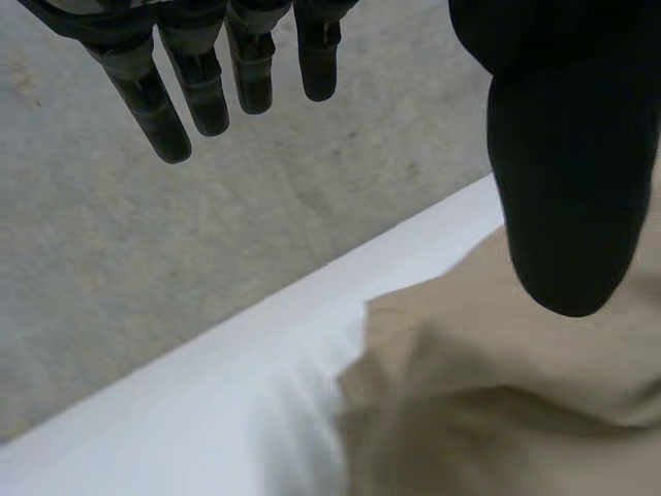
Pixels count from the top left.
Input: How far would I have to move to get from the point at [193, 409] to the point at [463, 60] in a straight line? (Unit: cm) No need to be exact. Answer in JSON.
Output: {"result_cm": 68}
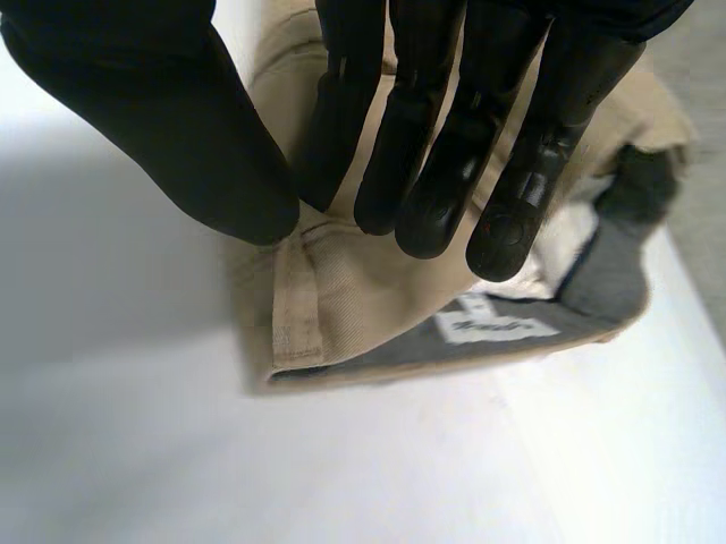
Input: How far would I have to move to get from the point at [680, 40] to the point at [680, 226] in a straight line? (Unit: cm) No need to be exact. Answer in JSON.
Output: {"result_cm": 24}
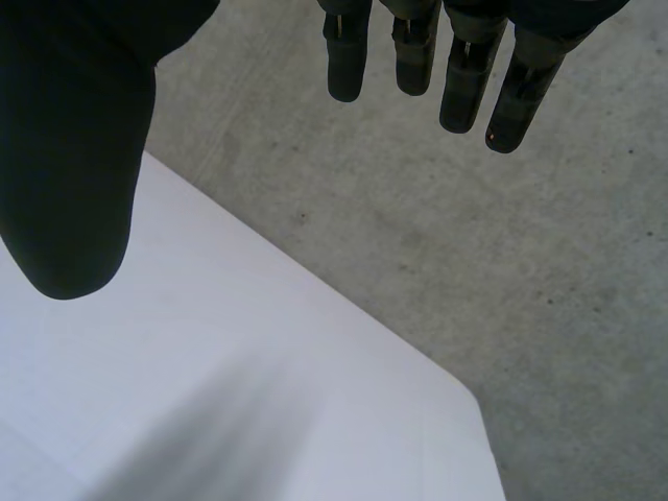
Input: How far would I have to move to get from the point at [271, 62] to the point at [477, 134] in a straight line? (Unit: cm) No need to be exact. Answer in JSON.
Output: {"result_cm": 36}
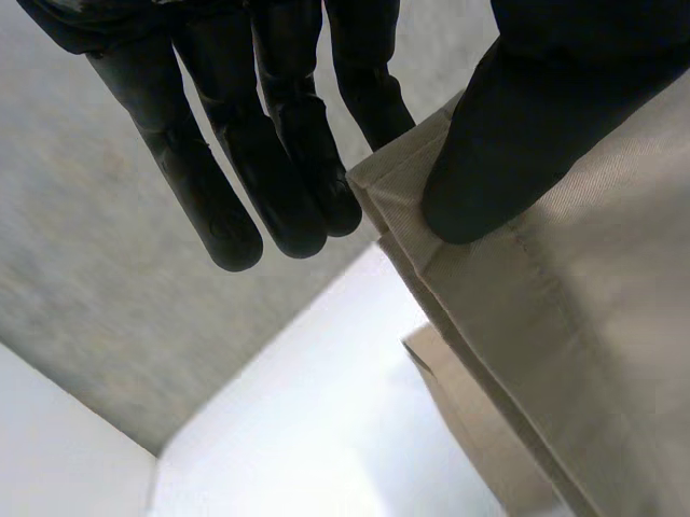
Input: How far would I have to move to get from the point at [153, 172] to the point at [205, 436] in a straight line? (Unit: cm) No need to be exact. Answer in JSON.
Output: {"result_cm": 44}
